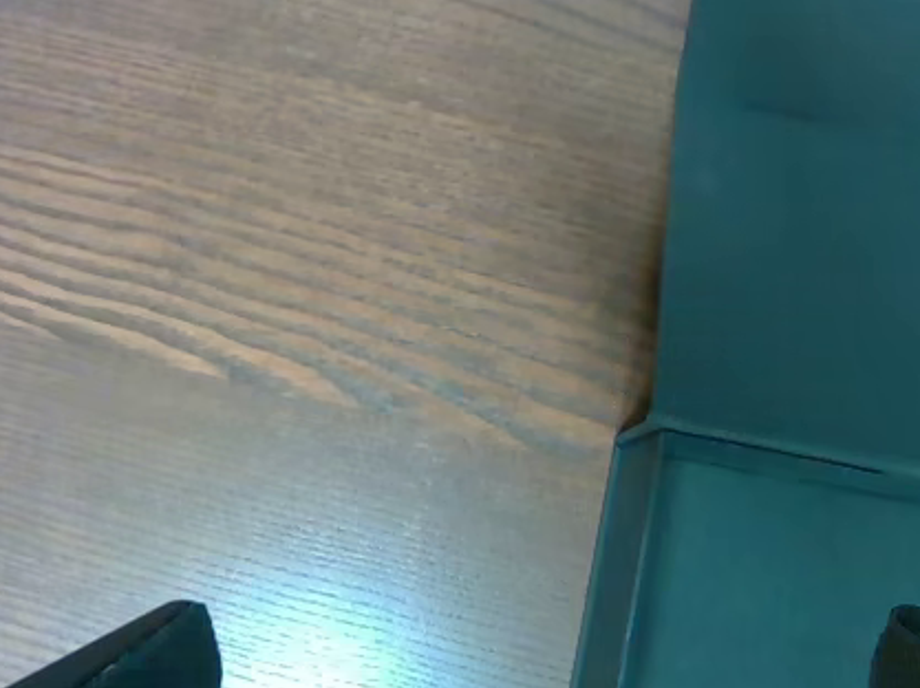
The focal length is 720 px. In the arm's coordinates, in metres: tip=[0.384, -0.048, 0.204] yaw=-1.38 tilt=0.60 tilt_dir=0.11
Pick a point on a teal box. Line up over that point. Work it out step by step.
Teal box: pixel (918, 442)
Going straight down, the gripper lands at: (509, 540)
Offset right in the picture ~ 0.137 m
Offset up in the picture ~ 0.038 m
Picture right, in the arm's axes = (cos(yaw), sin(yaw)) = (cos(-1.38), sin(-1.38)) = (0.190, -0.982)
Picture up, in the arm's axes = (-sin(yaw), cos(yaw)) = (0.982, 0.190)
Move = offset right * picture right + offset up * picture up = 0.137 * (0.190, -0.982) + 0.038 * (0.982, 0.190) = (0.063, -0.127) m
New position = tip + move = (0.384, -0.048) + (0.063, -0.127) = (0.447, -0.175) m
Distance to move = sqrt(0.063**2 + (-0.127)**2) = 0.142 m
Lined up before the move (within 0.02 m)? 0.142 >= 0.02, so no
